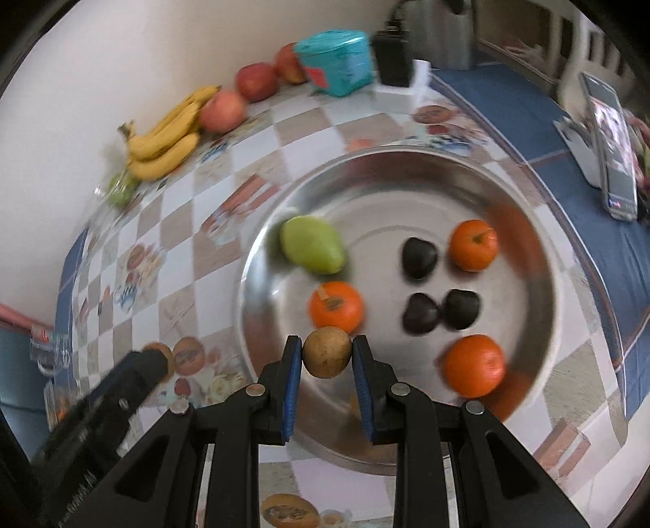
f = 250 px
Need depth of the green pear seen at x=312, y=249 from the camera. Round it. Approx. 17 cm.
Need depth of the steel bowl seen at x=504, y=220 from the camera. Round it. Approx. 15 cm.
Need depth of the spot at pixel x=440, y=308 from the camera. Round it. Approx. 16 cm.
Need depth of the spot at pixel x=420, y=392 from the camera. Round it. Approx. 7 cm.
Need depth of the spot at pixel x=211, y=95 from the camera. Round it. Approx. 29 cm.
